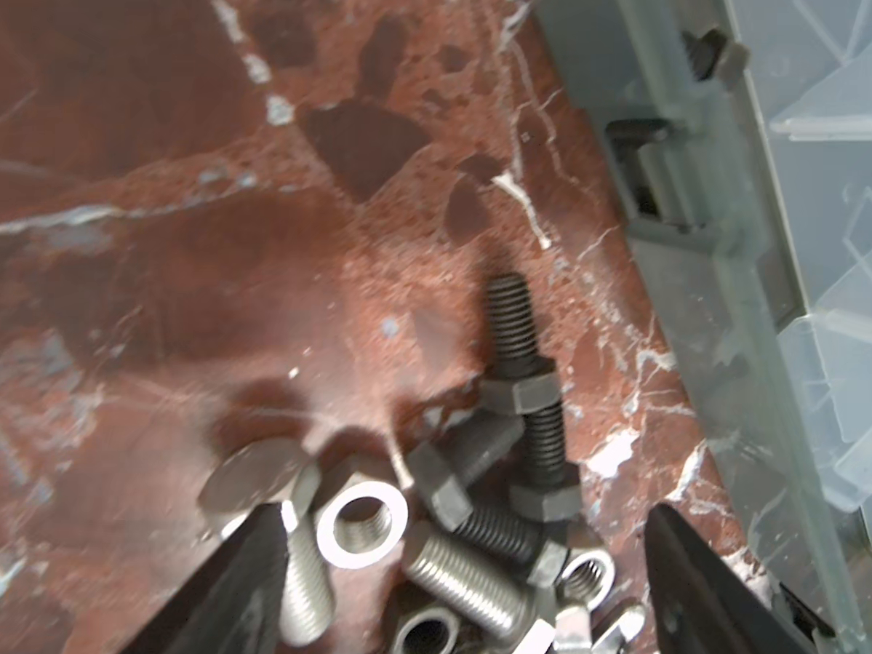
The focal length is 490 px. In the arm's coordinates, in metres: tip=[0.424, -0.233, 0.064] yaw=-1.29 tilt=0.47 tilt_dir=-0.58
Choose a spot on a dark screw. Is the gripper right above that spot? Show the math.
Dark screw: pixel (524, 380)
Spot straight below the gripper: (400, 412)
Gap right in the image ~ 0.029 m
Gap up in the image ~ 0.013 m
Image right, in the arm's axes = (cos(yaw), sin(yaw)) = (cos(-1.29), sin(-1.29)) = (0.277, -0.961)
Image up, in the arm's axes = (-sin(yaw), cos(yaw)) = (0.961, 0.277)
Move = gap right * image right + gap up * image up = 0.029 * (0.277, -0.961) + 0.013 * (0.961, 0.277) = (0.021, -0.024) m
Goal = tip + move = (0.424, -0.233) + (0.021, -0.024) = (0.445, -0.257) m
Length of the move = sqrt(0.021**2 + (-0.024)**2) = 0.032 m
Lined up (within 0.02 m)? 0.032 >= 0.02, so no
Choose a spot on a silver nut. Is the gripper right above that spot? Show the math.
Silver nut: pixel (362, 524)
Spot straight below the gripper: (400, 412)
Gap right in the image ~ -0.013 m
Gap up in the image ~ -0.030 m
Image right, in the arm's axes = (cos(yaw), sin(yaw)) = (cos(-1.29), sin(-1.29)) = (0.277, -0.961)
Image up, in the arm's axes = (-sin(yaw), cos(yaw)) = (0.961, 0.277)
Move = gap right * image right + gap up * image up = -0.013 * (0.277, -0.961) + (-0.030) * (0.961, 0.277) = (-0.032, 0.004) m
Goal = tip + move = (0.424, -0.233) + (-0.032, 0.004) = (0.392, -0.229) m
Length of the move = sqrt((-0.032)**2 + 0.004**2) = 0.032 m
Lined up (within 0.02 m)? 0.032 >= 0.02, so no
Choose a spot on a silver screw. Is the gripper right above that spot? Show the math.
Silver screw: pixel (460, 569)
Spot straight below the gripper: (400, 412)
Gap right in the image ~ 0.013 m
Gap up in the image ~ -0.043 m
Image right, in the arm's axes = (cos(yaw), sin(yaw)) = (cos(-1.29), sin(-1.29)) = (0.277, -0.961)
Image up, in the arm's axes = (-sin(yaw), cos(yaw)) = (0.961, 0.277)
Move = gap right * image right + gap up * image up = 0.013 * (0.277, -0.961) + (-0.043) * (0.961, 0.277) = (-0.038, -0.024) m
Goal = tip + move = (0.424, -0.233) + (-0.038, -0.024) = (0.386, -0.257) m
Length of the move = sqrt((-0.038)**2 + (-0.024)**2) = 0.045 m
Lined up (within 0.02 m)? 0.045 >= 0.02, so no
